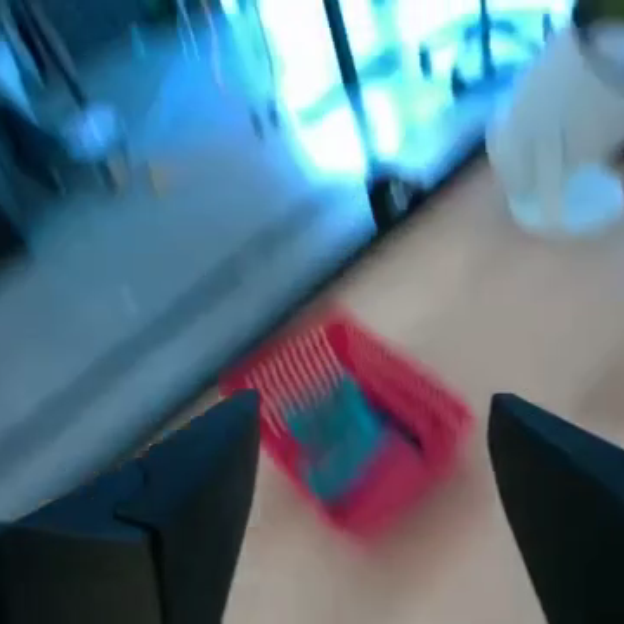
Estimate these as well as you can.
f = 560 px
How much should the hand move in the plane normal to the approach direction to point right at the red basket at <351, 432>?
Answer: 0.4 in right; 5.8 in down
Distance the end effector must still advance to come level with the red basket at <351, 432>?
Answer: 9.3 in
